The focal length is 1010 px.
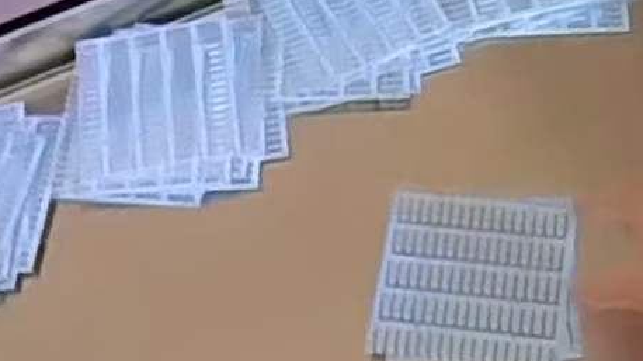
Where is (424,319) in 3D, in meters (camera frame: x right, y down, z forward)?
(0.059, 0.080, 0.574)

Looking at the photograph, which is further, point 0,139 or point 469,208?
point 0,139

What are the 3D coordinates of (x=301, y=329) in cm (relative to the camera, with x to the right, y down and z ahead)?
(-2.0, 14.8, 100.7)

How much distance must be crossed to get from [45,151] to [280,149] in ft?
0.493

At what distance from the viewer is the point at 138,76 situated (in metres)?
0.695

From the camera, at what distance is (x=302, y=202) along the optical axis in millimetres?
1031

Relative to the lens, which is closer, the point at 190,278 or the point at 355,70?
the point at 355,70

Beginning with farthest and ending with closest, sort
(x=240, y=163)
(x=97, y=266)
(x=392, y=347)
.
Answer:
1. (x=97, y=266)
2. (x=240, y=163)
3. (x=392, y=347)

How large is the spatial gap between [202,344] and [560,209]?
0.494 meters

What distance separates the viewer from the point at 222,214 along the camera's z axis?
0.993 meters

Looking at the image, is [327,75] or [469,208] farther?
[327,75]

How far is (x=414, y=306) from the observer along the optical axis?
1.900 ft

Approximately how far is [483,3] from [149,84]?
228mm

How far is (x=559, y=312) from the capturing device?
0.557 meters

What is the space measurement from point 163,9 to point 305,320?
39.0cm

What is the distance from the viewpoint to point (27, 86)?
71.9 cm

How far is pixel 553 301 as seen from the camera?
56.0 cm

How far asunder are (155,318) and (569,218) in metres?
0.502

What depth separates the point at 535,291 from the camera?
0.566 m

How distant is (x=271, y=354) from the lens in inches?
39.32

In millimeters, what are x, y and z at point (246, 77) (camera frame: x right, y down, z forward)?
(-48, -67, 682)

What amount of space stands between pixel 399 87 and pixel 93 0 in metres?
0.216

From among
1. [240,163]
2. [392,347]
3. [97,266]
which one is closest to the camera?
[392,347]
